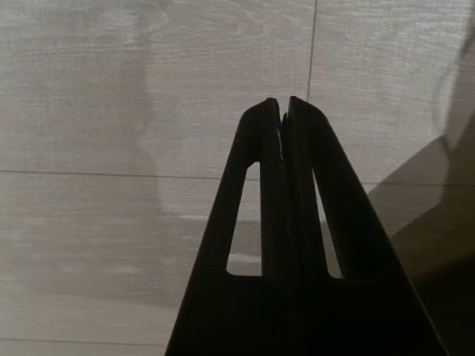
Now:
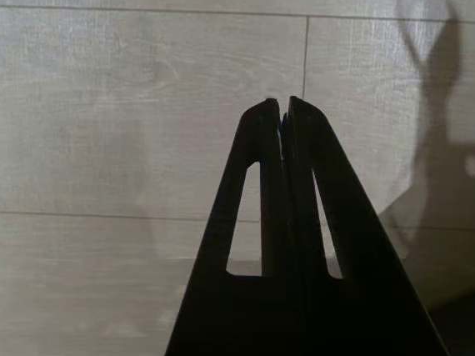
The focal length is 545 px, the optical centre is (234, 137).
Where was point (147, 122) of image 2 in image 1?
[134, 72]
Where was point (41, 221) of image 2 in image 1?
[21, 180]
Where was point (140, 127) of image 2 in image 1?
[126, 78]
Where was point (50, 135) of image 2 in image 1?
[24, 87]
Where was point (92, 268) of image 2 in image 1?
[81, 228]
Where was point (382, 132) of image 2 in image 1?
[402, 83]
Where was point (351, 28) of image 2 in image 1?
out of view
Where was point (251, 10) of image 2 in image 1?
out of view
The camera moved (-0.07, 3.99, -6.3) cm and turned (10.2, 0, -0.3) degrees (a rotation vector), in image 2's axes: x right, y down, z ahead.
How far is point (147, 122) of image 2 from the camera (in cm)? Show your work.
Match in image 1: (134, 72)
Lens distortion: small
Without the rotation = (134, 72) rotated by (-10.2, 0, 0.3) degrees = (135, 169)
Shift in y = 169 − 122 = 47 px
Pixels from centre = 169 − 137 = 32 px
Depth = (focal length × move down − pixels from centre × move ahead) / shift = (545 × 3.99 − 32 × (-6.3)) / 47 = (2174.55 − (-201.6)) / 47 = 2376.15 / 47 = 50.6 cm
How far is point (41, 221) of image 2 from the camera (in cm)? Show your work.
Match in image 1: (21, 180)
Lens distortion: small
Without the rotation = (21, 180) rotated by (-10.2, 0, 0.3) degrees = (14, 279)
Shift in y = 279 − 221 = 58 px
Pixels from centre = 279 − 137 = 142 px
Depth = (focal length × move down − pixels from centre × move ahead) / shift = (545 × 3.99 − 142 × (-6.3)) / 58 = (2174.55 − (-894.6)) / 58 = 3069.15 / 58 = 52.9 cm
